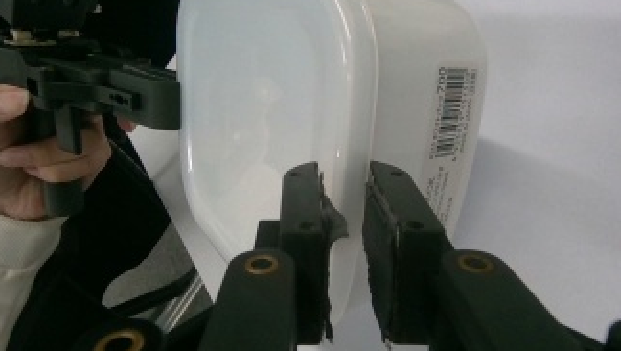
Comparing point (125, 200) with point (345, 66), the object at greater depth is point (125, 200).
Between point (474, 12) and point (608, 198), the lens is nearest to point (608, 198).
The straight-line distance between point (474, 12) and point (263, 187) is 0.150 m.
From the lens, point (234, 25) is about 0.159 m away.
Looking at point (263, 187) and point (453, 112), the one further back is point (263, 187).
